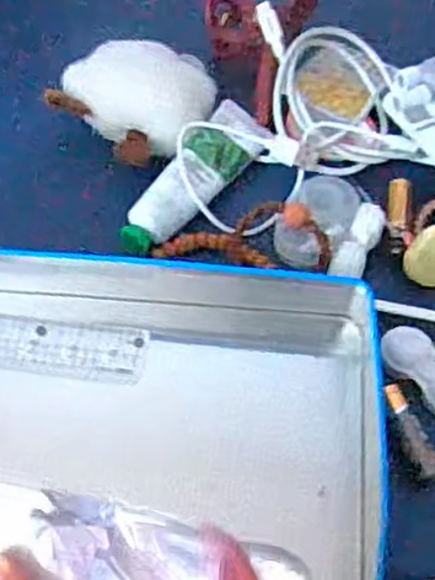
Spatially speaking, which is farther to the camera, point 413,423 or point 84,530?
point 413,423

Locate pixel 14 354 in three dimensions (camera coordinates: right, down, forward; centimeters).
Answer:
(-10.1, 3.2, 36.7)

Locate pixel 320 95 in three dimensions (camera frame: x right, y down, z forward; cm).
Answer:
(6.3, -11.9, 46.5)

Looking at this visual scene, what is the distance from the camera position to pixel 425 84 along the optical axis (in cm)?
44.3

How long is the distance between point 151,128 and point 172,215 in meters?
0.06

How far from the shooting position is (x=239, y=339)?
374 millimetres

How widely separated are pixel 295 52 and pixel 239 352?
0.19 m

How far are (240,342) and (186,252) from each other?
0.07 meters

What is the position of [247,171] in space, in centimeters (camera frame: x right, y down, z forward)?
(1.8, -6.9, 44.2)

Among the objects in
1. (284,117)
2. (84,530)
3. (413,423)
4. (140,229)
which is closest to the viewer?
(84,530)

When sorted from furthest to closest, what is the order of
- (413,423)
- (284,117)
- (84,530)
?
1. (284,117)
2. (413,423)
3. (84,530)

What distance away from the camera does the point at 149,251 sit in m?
0.41

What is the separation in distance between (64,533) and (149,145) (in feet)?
0.89

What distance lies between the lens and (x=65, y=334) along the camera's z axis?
1.228 ft

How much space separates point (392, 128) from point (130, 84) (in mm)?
157

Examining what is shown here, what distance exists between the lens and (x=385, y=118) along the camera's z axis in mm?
455

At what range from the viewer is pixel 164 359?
14.58 inches

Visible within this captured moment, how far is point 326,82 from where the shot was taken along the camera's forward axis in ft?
1.56

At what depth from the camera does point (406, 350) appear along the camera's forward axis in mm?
369

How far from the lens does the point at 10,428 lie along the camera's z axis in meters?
0.35

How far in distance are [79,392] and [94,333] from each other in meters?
0.03

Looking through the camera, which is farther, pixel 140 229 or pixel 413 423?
pixel 140 229
